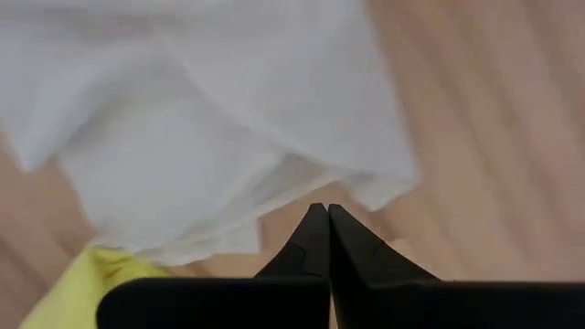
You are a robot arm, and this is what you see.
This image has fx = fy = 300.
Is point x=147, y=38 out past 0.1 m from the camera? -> Yes
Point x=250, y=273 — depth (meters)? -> 0.222 m, roughly.
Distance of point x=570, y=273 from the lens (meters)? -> It's about 0.189 m away.
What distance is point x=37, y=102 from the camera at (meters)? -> That's 0.199 m.
